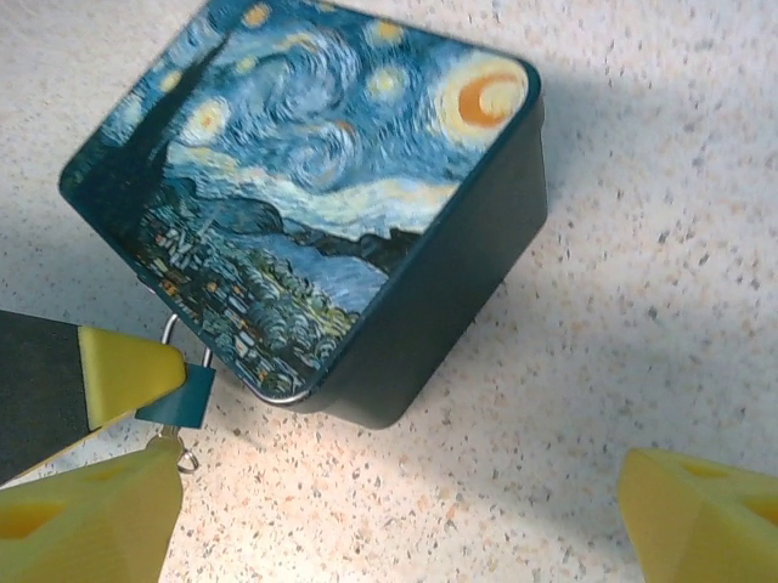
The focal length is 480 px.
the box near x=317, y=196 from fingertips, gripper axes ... Left by 0.025 m; up by 0.033 m; forward by 0.084 m
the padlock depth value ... 0.183 m
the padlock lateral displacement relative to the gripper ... Left by 0.081 m
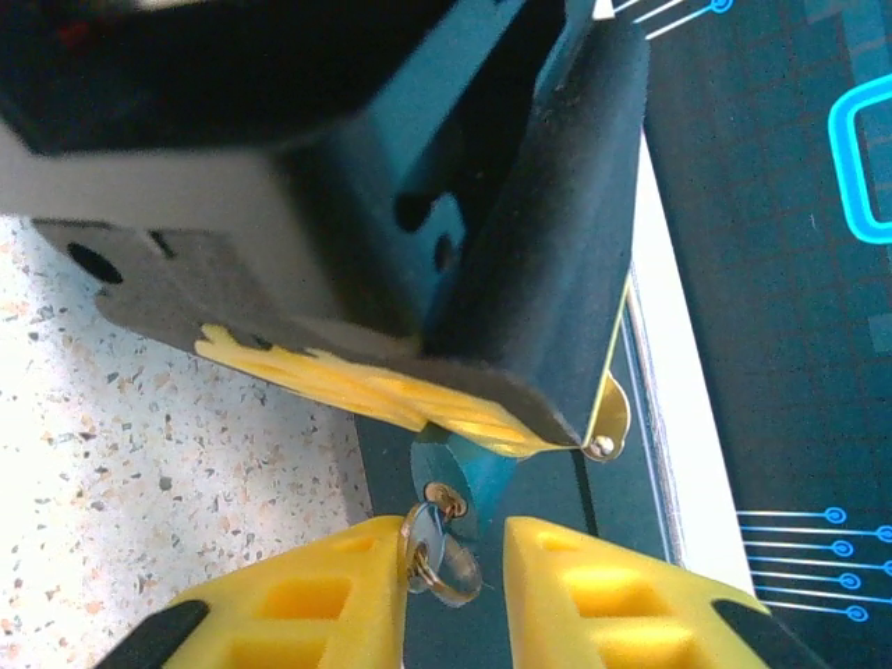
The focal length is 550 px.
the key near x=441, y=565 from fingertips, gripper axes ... Left by 0.003 m; down by 0.004 m; back by 0.002 m
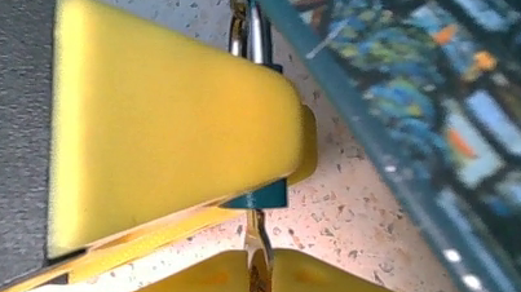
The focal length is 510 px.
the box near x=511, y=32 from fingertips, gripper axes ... Right by 0.025 m; up by 0.055 m; back by 0.019 m
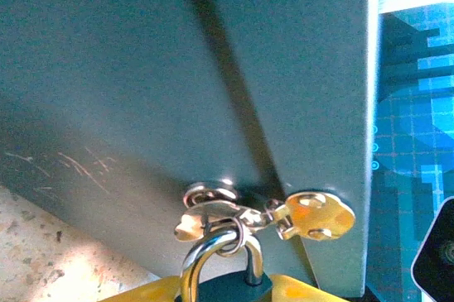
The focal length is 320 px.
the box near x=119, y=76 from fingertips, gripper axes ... Left by 0.016 m; up by 0.064 m; back by 0.017 m
